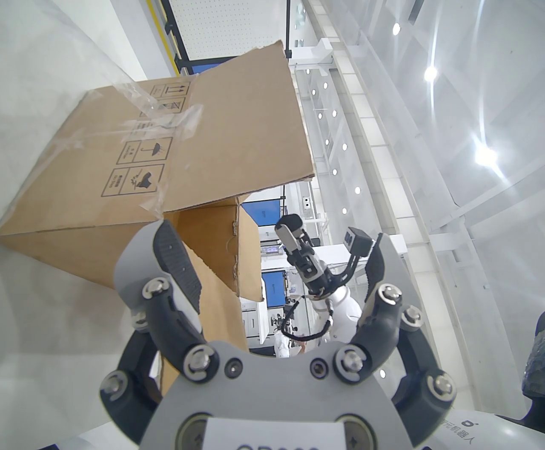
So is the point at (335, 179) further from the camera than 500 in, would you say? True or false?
false

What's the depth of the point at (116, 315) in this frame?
28.7 cm

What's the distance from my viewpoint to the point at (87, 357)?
23.0 cm

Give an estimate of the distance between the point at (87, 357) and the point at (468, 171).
743.3 cm

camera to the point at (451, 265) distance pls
610.9 cm

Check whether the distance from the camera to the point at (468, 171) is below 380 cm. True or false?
false

